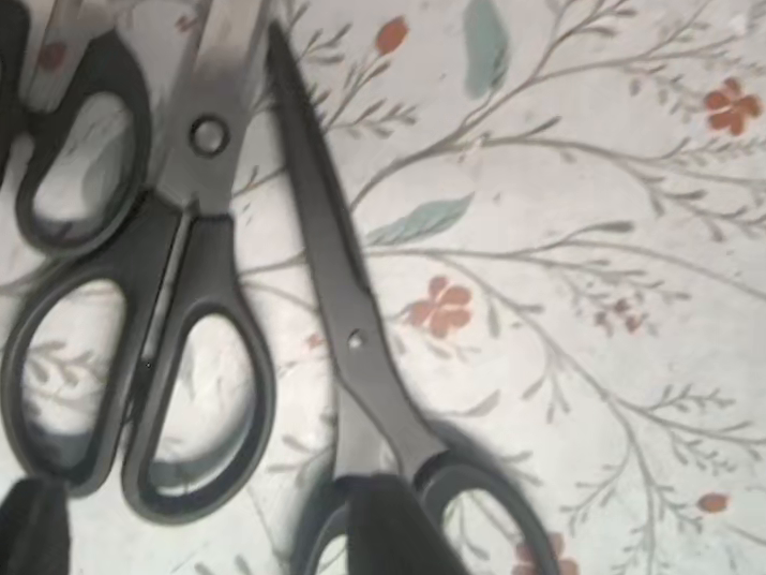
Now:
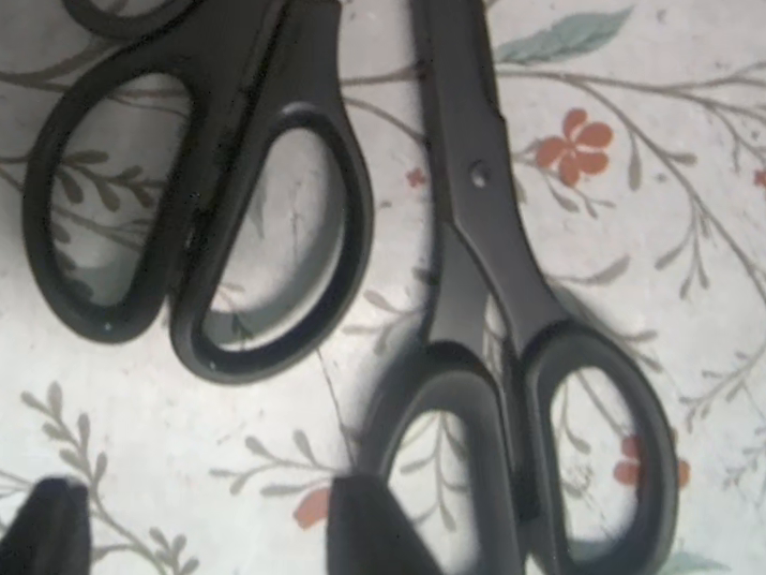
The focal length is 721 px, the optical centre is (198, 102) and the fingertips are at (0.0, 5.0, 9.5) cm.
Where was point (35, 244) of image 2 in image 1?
[11, 418]
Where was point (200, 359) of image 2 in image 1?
[147, 504]
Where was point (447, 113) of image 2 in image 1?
[325, 293]
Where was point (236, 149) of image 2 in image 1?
[162, 333]
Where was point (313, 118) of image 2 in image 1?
[219, 307]
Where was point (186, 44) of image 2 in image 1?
[118, 257]
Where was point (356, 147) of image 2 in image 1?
[255, 327]
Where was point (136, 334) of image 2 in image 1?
[97, 484]
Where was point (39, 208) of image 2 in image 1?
[13, 390]
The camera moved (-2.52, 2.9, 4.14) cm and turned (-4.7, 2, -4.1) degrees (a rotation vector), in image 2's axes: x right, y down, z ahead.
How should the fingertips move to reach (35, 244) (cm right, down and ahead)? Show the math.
Same point in image 1: (11, 418)
Lens distortion: small, but non-square pixels can throw off triangulation
Depth ≈ 13.7 cm
Right of the camera ≈ -3.1 cm
Down from the camera ≈ 2.5 cm
Offset = (right, down, depth) - fingertips = (-3.1, 2.5, 13.7) - (0.0, 5.0, 9.5) = (-3.1, -2.5, 4.2) cm
Between the fingers? no
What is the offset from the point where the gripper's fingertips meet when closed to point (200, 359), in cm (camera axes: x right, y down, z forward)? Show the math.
Same point in image 1: (147, 504)
Lens distortion: small
Corrected for the turn = (147, 504) rotated by (4.7, -2, 4.1) degrees = (99, 426)
Disparity in x = 99 - 200 = -101 px
Pixels from centre = 99 - 198 = -99 px
Depth = (focal length × move right - pixels from centre × move ahead) / disparity = (721 × (-2.52) - (-99) × 4.14) / (-101) = (-1816.92 - (-409.86)) / (-101) = -1407.06 / (-101) = 13.9 cm
Right of the camera ≈ 0.0 cm
Down from the camera ≈ 4.7 cm
Offset = (right, down, depth) - fingertips = (0.0, 4.7, 13.9) - (0.0, 5.0, 9.5) = (0.0, -0.3, 4.4) cm
Between the fingers? no
